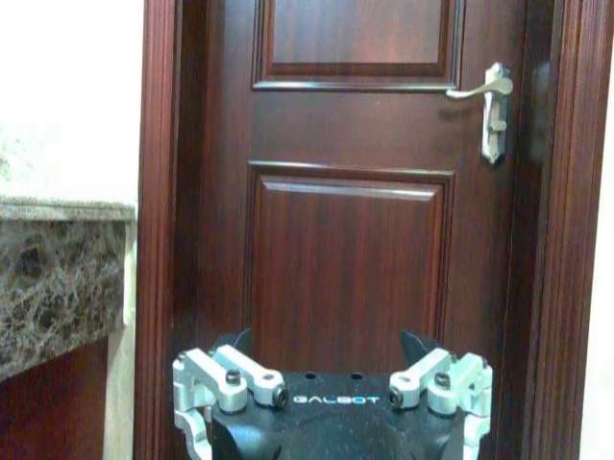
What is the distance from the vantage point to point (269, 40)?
70.5cm

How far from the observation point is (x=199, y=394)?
0.153m

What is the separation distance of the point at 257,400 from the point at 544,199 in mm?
589

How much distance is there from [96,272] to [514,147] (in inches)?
32.43

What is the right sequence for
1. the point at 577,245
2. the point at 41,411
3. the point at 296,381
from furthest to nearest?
the point at 41,411 → the point at 577,245 → the point at 296,381

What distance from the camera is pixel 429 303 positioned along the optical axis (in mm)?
646

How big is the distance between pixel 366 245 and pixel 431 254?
0.444ft

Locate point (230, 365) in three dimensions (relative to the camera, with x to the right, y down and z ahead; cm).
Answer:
(-3.4, 4.6, 14.0)

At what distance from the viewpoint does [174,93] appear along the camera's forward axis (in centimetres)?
63.3

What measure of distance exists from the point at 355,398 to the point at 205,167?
675 mm

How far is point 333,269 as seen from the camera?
0.680m

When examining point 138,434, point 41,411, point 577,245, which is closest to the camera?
point 577,245

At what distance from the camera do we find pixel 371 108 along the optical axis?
666mm

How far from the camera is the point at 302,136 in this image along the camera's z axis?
0.693 metres

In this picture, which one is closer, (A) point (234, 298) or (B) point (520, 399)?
(B) point (520, 399)

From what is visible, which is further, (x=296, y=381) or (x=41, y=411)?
(x=41, y=411)

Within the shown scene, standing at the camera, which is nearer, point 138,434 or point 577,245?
point 577,245

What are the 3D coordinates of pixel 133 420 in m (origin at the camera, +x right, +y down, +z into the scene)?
(-0.356, 0.293, 0.638)

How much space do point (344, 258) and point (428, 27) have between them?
40.2 cm

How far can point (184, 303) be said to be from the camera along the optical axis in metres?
0.685

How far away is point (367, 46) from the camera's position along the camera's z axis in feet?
2.186

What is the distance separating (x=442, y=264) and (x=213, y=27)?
2.125ft

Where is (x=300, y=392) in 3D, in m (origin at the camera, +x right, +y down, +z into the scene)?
(-0.003, 0.050, 0.128)
